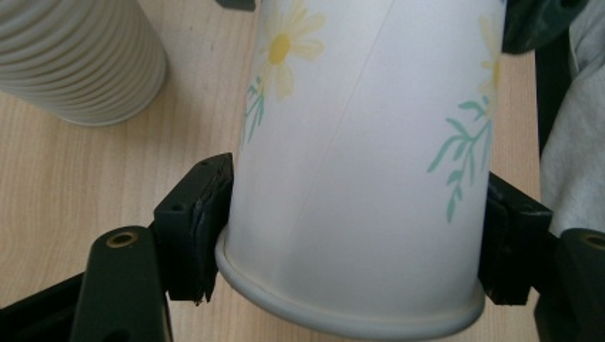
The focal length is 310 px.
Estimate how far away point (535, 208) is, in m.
0.073
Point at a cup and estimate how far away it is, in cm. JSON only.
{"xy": [357, 177], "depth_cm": 5.9}
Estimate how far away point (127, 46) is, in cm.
13.7
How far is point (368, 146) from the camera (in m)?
0.059
